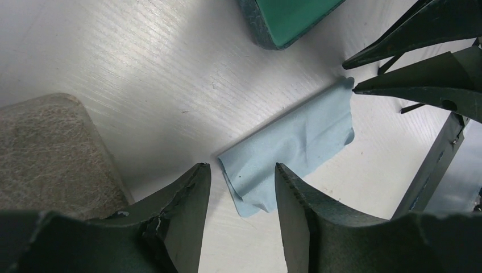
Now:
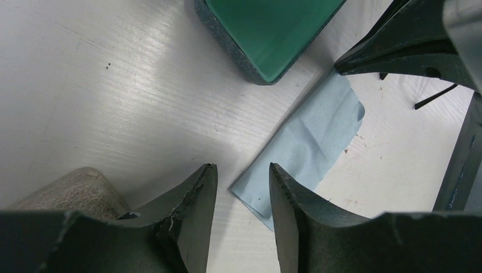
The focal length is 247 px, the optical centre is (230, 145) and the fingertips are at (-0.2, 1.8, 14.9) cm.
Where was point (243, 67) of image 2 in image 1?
[254, 24]
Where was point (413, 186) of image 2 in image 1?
[383, 187]
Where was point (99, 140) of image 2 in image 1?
[85, 67]
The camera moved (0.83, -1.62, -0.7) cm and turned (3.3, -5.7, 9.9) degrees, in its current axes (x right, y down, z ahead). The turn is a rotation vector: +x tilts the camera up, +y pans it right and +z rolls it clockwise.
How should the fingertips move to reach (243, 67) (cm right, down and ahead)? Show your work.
In image 1: (254, 24)
Lens distortion: small
Without the rotation = (254, 24) rotated by (-3.3, 5.7, -9.9) degrees = (258, 36)
Parallax in y = 36 - 67 = -31 px
Pixels from centre = 36 - 145 = -109 px
Depth = (focal length * move down - pixels from centre * move ahead) / parallax = (247 * (-1.62) - (-109) * (-0.7)) / (-31) = (-400.14 - 76.3) / (-31) = -476.44 / (-31) = 15.4 cm
Right of the camera = (x - centre x) * depth / focal length = (243 - 230) * 15.4 / 247 = 0.8 cm
Down from the camera = (y - centre y) * depth / focal length = (67 - 145) * 15.4 / 247 = -4.9 cm
Offset = (right, down, depth) - fingertips = (0.8, -4.9, 15.4) - (-0.2, 1.8, 14.9) = (1.0, -6.7, 0.5) cm
If I closed now, would that point be between the fingertips? no
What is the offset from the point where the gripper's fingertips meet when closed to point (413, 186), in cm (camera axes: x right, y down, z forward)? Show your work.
In image 1: (383, 187)
Lens distortion: too large to triangulate
Estimated depth: about 27.2 cm
Right of the camera: about 21.3 cm
Down from the camera: about 4.7 cm
Offset = (right, down, depth) - fingertips = (21.3, 4.7, 27.2) - (-0.2, 1.8, 14.9) = (21.5, 2.9, 12.3) cm
If I closed now, would that point be between the fingertips? no
